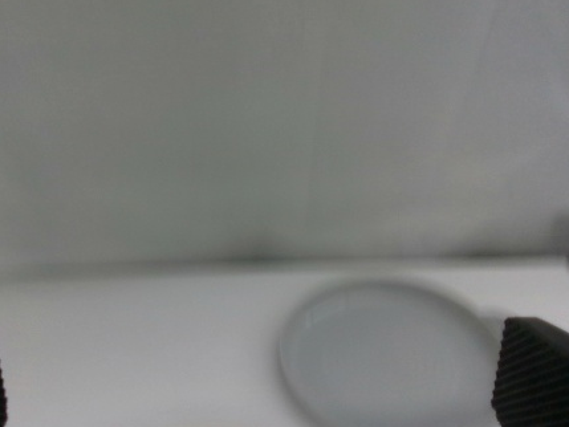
Locate a grey bowl with one point.
[390, 350]
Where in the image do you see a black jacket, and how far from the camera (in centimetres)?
I can't spot any black jacket.
